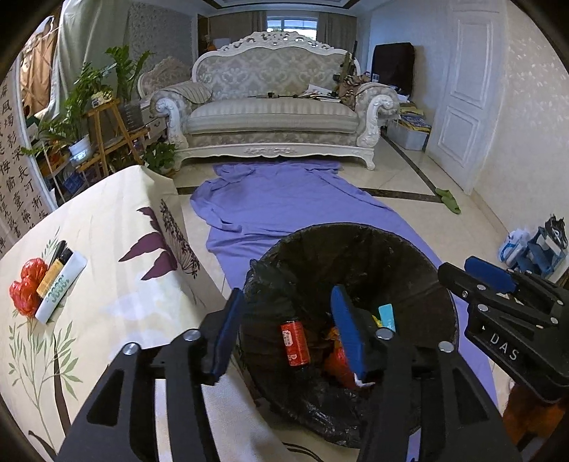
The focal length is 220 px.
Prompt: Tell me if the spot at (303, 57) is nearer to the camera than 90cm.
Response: no

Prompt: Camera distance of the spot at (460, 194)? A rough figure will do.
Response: 151cm

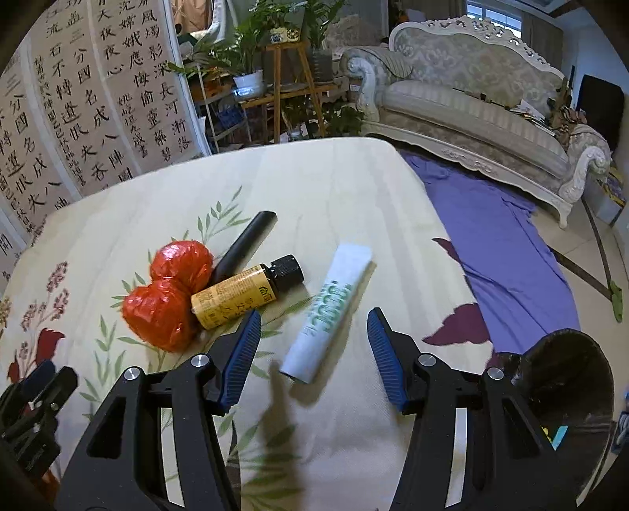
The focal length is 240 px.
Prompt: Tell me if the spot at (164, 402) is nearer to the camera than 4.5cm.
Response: no

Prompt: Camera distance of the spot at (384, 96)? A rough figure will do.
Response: 124cm

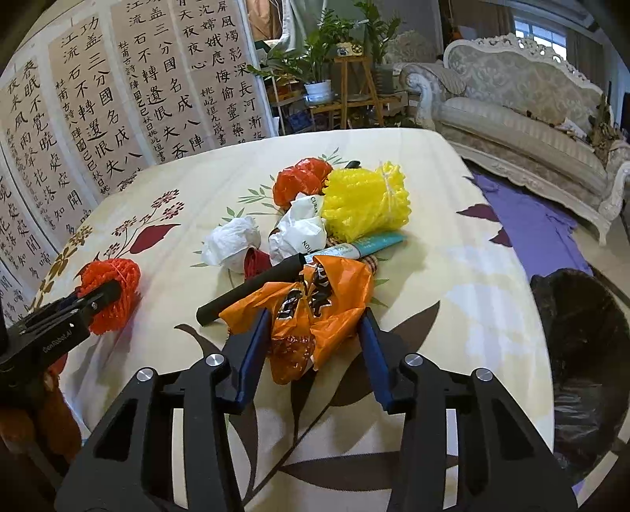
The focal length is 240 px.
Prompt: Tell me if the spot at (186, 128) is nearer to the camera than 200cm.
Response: yes

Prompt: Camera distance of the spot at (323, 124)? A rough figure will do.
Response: 154cm

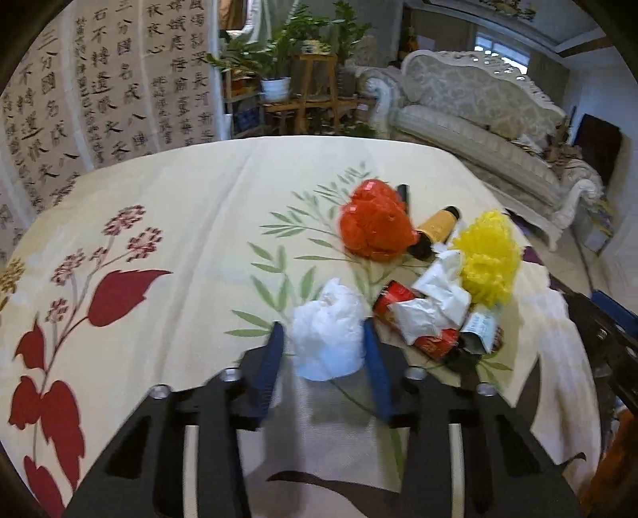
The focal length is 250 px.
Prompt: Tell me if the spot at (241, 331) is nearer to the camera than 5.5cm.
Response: no

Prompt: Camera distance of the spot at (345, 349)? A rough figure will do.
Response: 10cm

